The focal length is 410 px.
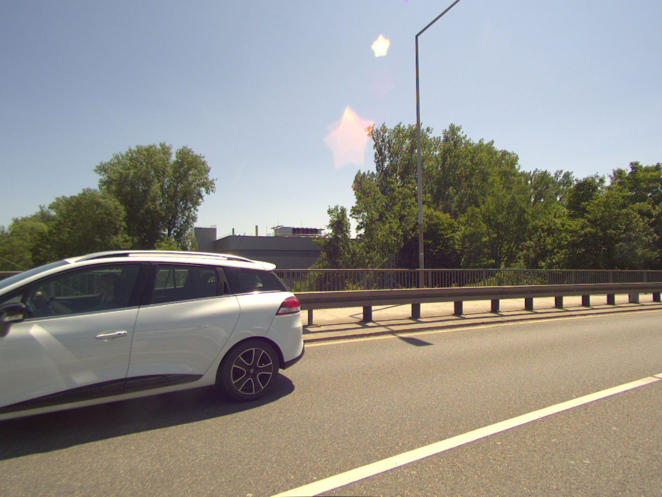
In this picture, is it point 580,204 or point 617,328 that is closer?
point 617,328

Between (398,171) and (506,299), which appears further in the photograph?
(398,171)

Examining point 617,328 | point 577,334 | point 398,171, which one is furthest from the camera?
point 398,171

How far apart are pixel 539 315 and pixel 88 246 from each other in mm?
78717

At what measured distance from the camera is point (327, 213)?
151 ft

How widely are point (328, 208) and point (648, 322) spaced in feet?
124

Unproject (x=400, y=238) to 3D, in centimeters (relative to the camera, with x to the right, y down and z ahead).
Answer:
(794, -104, 4631)

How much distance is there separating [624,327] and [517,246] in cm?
3856

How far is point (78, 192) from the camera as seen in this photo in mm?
73183

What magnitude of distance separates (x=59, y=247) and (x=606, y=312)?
87986 millimetres

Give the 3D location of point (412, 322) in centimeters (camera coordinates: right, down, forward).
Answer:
(168, 145, 830)

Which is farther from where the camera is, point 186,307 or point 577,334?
point 577,334

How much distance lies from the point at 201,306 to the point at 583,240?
3191 centimetres

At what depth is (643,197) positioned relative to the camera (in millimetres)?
26601

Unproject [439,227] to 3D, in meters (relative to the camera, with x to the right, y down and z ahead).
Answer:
(12.51, -2.25, 46.72)

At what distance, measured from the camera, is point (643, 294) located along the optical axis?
1523cm

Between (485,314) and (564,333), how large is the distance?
1.94 metres

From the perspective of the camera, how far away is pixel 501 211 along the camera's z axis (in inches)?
1700

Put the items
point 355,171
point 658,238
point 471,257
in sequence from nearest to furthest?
1. point 658,238
2. point 471,257
3. point 355,171

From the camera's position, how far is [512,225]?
44.7 metres

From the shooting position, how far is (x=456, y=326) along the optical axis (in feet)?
27.6

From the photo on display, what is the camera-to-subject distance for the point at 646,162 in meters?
30.8

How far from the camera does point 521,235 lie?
139ft
